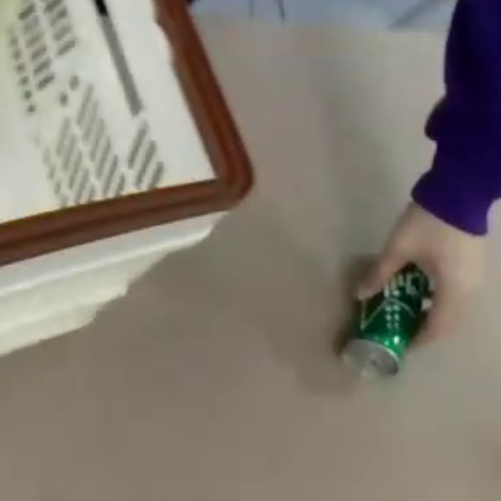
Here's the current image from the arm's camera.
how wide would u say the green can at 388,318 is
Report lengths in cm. 5.5 centimeters.
